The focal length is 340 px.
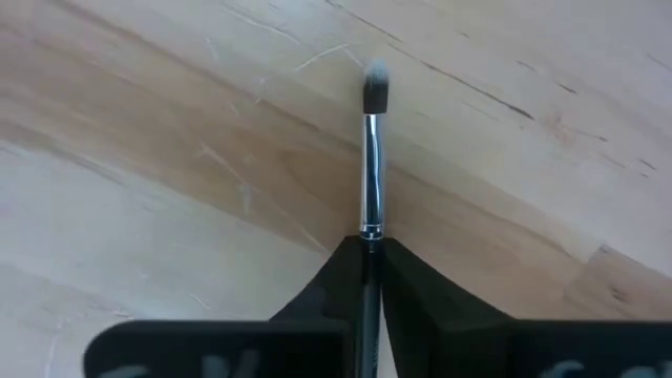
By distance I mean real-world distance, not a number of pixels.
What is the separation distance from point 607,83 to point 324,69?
0.255 ft

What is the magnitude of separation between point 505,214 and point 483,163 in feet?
0.061

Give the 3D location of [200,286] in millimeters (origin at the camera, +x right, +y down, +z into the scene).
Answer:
(-41, 28, 101)

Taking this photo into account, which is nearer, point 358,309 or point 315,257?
point 358,309

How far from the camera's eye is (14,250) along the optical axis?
0.304 feet

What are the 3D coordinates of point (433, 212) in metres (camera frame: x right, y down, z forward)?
(0.028, 0.006, 0.100)

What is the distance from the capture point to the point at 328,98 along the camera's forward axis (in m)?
0.088

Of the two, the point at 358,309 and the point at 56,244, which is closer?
the point at 358,309

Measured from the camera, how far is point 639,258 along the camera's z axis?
0.112 metres

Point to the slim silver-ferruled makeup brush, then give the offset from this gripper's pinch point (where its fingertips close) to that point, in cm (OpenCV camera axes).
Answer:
(370,158), offset (-0.2, -2.7, -1.7)

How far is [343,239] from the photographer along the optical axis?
10.1cm

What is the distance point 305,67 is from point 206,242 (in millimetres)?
55

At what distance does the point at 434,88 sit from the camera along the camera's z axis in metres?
0.089

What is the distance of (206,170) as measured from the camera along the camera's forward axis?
91 mm

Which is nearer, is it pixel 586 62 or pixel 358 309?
pixel 358 309

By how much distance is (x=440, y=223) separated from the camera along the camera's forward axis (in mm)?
101

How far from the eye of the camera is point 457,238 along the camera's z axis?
0.103m
